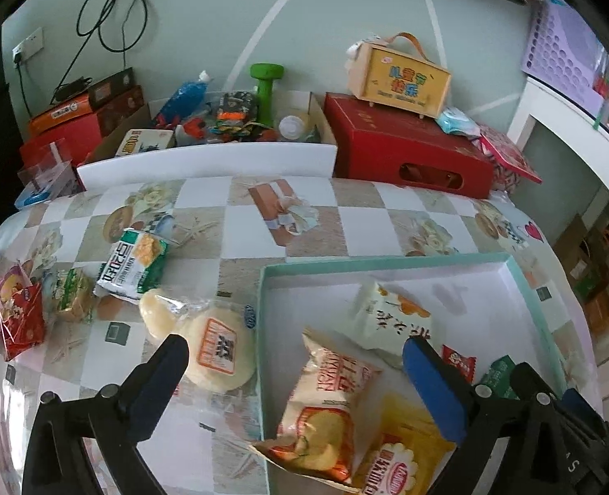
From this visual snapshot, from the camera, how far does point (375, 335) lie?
0.174 meters

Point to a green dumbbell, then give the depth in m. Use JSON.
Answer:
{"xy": [266, 88], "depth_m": 0.464}

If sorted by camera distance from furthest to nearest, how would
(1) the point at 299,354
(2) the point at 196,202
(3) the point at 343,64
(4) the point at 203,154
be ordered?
(3) the point at 343,64 → (4) the point at 203,154 → (2) the point at 196,202 → (1) the point at 299,354

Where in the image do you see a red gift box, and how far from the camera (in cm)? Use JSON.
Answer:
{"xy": [406, 145], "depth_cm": 37.6}

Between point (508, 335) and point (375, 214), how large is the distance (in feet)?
0.677

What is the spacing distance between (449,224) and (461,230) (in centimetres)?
1.9

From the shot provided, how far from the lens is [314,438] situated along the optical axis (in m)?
0.100

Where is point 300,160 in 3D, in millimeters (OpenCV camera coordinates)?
(-5, -116, 325)

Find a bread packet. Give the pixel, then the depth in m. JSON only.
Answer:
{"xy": [324, 410], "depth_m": 0.112}

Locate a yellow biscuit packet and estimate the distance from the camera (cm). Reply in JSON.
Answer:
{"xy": [394, 467], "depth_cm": 9.0}

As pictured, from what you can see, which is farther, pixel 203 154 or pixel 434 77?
pixel 434 77

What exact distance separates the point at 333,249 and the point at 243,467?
204mm

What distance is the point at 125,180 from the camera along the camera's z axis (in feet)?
0.969

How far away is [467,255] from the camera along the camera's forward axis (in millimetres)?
226

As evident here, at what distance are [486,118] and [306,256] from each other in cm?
75.2

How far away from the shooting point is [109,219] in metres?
0.235

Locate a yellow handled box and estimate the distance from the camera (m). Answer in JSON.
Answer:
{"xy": [402, 79], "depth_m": 0.414}

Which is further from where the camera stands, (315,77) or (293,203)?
(315,77)

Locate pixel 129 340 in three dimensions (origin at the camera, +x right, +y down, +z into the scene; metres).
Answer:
(-0.145, 0.075, 0.163)

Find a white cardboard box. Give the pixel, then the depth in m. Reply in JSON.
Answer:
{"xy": [221, 154], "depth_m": 0.304}

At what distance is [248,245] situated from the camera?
0.780 ft

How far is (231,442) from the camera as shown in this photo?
0.420 feet

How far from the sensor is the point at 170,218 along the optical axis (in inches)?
9.64
